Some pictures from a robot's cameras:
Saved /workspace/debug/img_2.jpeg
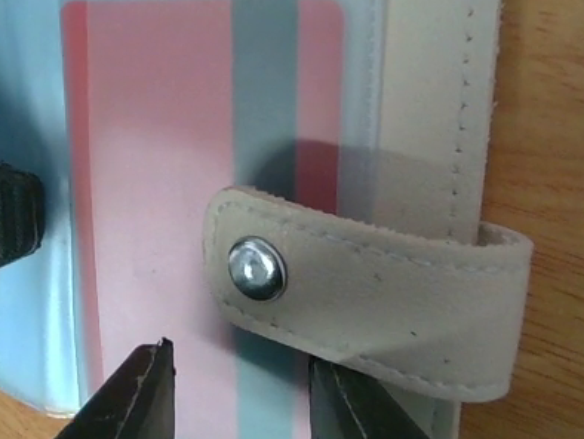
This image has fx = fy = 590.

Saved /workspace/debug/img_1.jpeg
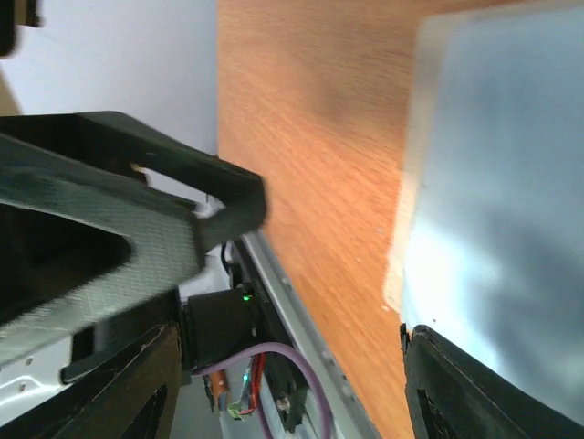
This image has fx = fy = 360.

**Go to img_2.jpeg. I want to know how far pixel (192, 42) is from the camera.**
9.0 cm.

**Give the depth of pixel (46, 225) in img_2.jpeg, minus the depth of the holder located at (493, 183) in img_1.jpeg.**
2.0 cm.

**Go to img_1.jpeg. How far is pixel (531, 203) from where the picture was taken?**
8.9 cm.

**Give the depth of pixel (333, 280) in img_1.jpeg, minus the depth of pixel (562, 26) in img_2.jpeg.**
13.0 cm.

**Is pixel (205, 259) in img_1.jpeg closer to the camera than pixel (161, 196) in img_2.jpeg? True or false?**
True.

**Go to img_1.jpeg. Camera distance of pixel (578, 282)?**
8.2 cm.

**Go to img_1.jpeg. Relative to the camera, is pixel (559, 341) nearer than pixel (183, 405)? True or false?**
True.

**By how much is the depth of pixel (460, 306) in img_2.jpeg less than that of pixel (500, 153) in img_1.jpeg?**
2.1 cm.

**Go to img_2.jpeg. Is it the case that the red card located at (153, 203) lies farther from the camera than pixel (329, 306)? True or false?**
True.

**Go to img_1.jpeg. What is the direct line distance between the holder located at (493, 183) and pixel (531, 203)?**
1.2 cm.

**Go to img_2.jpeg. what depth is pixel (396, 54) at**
7.9 cm.

